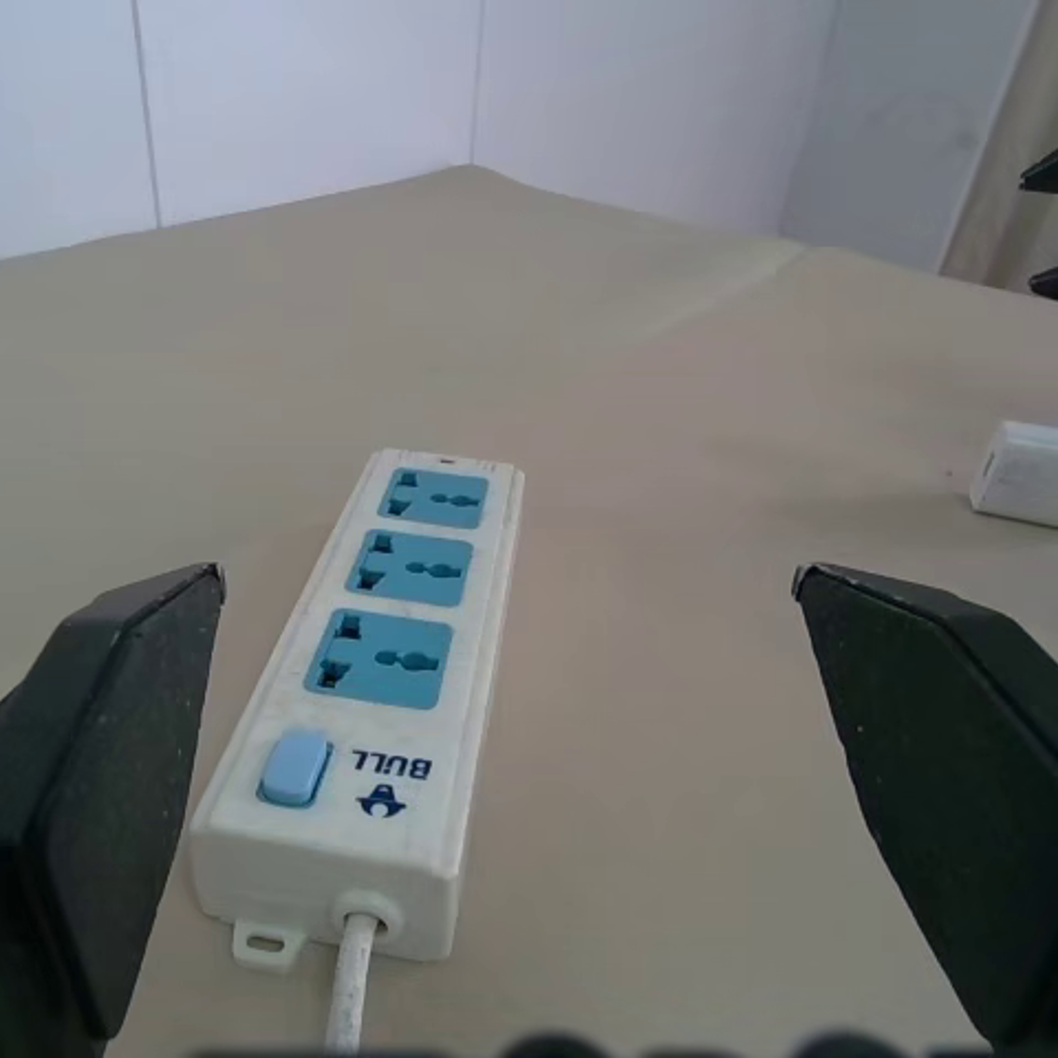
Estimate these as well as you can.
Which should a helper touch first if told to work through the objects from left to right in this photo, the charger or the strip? the strip
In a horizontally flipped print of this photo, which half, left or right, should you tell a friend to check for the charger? left
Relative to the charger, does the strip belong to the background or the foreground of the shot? the foreground
